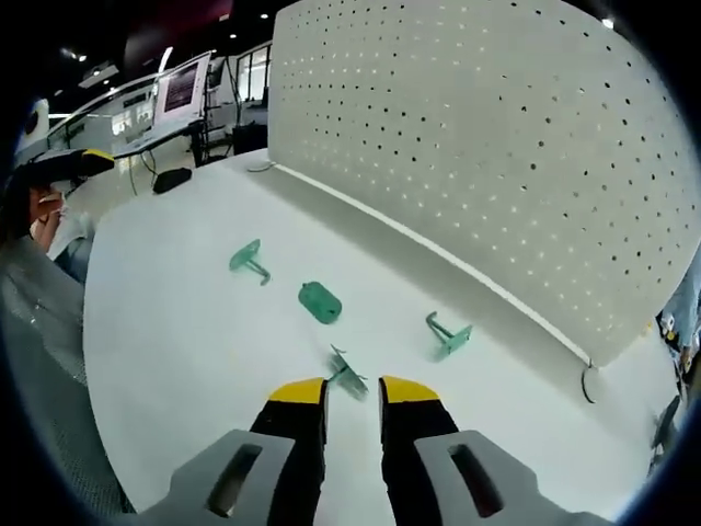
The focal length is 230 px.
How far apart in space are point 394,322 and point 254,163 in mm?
476

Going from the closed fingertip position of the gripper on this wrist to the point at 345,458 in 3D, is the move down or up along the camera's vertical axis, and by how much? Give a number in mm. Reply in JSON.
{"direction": "down", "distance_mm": 67}

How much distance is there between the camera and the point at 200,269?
0.216 metres

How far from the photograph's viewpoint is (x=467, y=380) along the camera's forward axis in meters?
0.164

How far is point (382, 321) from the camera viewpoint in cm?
20.1

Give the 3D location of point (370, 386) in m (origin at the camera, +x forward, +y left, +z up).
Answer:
(0.157, -0.012, -0.085)

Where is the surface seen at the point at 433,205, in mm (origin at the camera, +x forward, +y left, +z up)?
(259, -94, 79)

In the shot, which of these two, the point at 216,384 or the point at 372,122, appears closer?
the point at 216,384

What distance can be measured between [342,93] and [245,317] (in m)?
0.307

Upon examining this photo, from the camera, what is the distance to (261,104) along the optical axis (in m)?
2.071

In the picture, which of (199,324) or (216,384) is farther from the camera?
(199,324)

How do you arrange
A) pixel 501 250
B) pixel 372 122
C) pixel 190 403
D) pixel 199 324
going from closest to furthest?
pixel 190 403
pixel 199 324
pixel 501 250
pixel 372 122

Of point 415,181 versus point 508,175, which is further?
point 415,181

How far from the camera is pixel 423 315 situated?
21.1 centimetres

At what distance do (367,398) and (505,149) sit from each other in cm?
25.2

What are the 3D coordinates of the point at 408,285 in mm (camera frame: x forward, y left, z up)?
(238, -56, -15)

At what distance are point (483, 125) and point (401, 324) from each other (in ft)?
0.698

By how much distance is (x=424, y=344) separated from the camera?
7.39 inches

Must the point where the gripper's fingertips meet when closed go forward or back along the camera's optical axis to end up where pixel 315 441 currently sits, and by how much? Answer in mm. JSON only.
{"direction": "back", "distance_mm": 68}

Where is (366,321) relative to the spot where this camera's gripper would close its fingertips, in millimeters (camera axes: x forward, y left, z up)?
(72, 1, 11)

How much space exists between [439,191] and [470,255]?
3.35 inches

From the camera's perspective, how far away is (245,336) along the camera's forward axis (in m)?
0.171

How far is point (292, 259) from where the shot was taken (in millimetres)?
246

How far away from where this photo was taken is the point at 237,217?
295 mm

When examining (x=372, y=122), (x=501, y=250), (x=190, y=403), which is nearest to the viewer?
(x=190, y=403)

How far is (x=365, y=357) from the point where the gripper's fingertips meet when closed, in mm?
48

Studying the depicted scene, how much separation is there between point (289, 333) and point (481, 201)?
230mm
